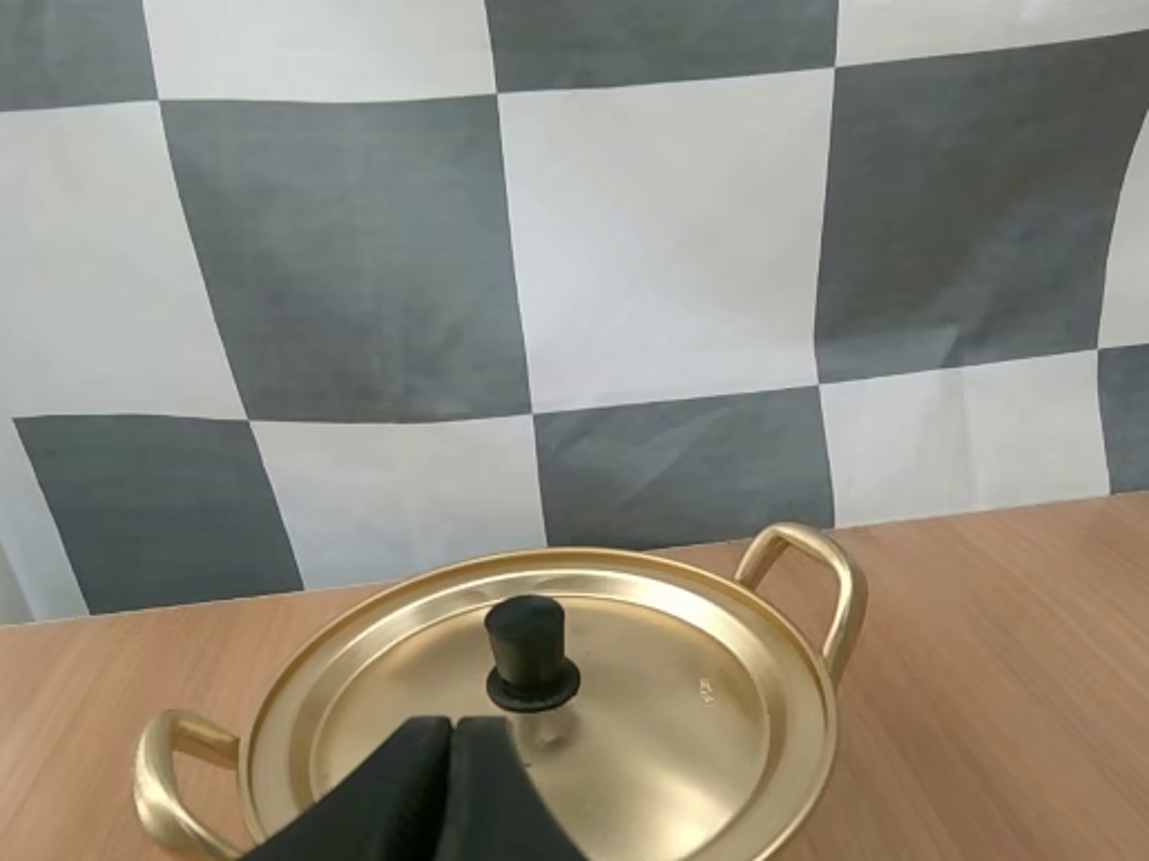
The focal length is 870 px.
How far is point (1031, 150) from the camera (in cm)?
41.5
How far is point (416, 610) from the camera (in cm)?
30.7
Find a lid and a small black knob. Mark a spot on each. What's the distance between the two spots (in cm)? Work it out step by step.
Lid: at (665, 703), depth ≈ 25.5 cm
Small black knob: at (532, 679), depth ≈ 24.4 cm
Offset across the image ≈ 4.0 cm
Depth offset = 25.5 - 24.4 = 1.1 cm
Total distance = √(offset across the image² + depth offset²) = √(4.0² + 1.1²) = 4.1 cm
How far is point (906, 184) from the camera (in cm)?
42.0
